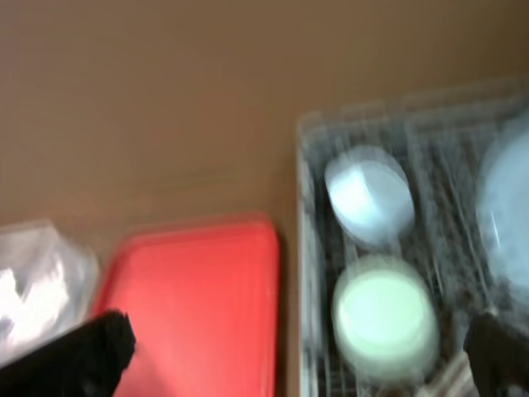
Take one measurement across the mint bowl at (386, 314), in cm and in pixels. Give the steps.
Physical size ~ 10.9 cm
Edge pixels: (332, 320), (436, 320)
Apparent size = 436 - 332 = 104 px
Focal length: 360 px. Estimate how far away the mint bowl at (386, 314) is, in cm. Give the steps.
Distance = focal length * physical size / apparent size = 360 * 10.9 / 104 = 37.7 cm
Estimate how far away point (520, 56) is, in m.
0.463
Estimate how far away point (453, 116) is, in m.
0.530
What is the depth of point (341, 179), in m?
0.478
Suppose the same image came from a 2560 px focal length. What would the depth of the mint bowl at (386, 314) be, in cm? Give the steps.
Distance = focal length * physical size / apparent size = 2560 * 10.9 / 104 = 268.3 cm
